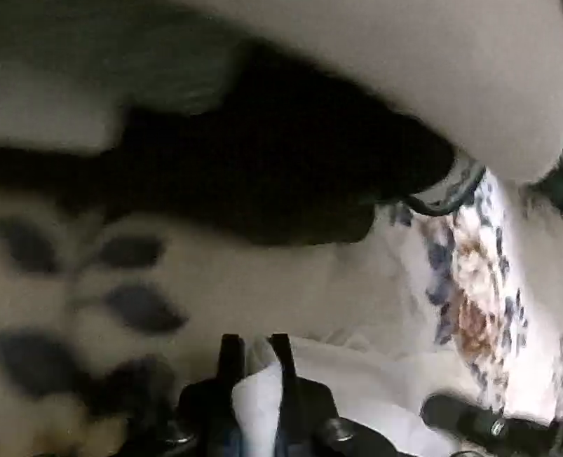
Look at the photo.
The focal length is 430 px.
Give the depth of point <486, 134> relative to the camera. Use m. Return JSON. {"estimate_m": 0.092}
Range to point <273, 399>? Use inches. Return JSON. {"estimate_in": 3.7}
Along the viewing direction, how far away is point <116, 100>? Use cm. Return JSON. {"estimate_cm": 6.4}
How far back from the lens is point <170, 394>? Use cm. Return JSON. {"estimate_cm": 10.8}
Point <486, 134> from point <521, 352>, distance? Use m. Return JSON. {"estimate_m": 0.294}
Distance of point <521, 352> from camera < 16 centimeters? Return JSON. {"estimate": false}
